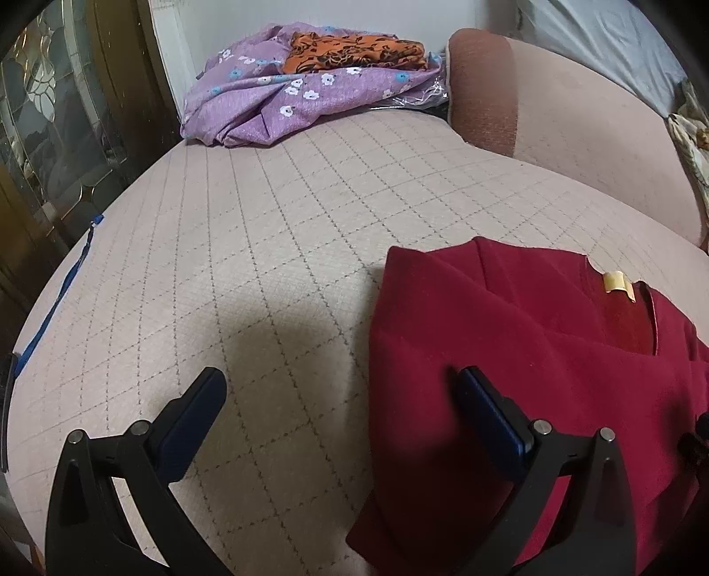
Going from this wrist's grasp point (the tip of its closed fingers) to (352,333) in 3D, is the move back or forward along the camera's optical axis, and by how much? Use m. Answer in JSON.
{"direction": "forward", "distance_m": 0.021}

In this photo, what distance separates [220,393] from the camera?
9.9 centimetres

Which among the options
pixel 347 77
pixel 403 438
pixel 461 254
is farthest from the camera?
pixel 347 77

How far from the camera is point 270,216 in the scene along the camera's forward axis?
8.97 inches

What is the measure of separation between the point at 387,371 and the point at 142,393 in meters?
0.151

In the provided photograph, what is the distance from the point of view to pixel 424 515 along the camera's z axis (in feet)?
0.253

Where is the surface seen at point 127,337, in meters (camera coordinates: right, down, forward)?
(-0.162, 0.036, 0.158)

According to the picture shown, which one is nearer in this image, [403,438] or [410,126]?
[403,438]

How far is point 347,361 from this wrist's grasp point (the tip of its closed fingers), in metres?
0.012

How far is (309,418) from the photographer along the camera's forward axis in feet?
0.405

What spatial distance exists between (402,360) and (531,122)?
1.369 ft

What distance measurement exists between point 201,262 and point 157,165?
33.0 centimetres

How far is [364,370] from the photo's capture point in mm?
138

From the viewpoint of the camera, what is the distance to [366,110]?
0.352 meters

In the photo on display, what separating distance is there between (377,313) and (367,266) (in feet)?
0.201

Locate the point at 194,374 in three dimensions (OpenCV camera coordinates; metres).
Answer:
(-0.088, 0.050, 0.140)

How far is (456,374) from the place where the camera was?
11.0 cm

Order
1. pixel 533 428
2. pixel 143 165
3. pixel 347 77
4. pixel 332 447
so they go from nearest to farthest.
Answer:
pixel 533 428 < pixel 332 447 < pixel 347 77 < pixel 143 165

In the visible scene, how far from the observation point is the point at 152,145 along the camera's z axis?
61.2 centimetres

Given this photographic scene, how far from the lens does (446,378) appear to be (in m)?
0.108

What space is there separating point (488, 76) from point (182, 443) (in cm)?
50.4

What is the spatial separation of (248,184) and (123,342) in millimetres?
201

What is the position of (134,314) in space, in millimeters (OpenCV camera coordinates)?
(-165, 19, 172)

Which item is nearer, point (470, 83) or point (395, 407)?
point (395, 407)

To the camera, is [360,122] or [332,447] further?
[360,122]

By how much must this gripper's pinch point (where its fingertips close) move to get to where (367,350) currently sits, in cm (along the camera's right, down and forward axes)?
(1.4, -0.3, 1.4)

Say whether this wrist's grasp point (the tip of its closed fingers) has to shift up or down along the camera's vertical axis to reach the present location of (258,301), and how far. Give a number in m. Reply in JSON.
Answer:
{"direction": "up", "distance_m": 0.028}
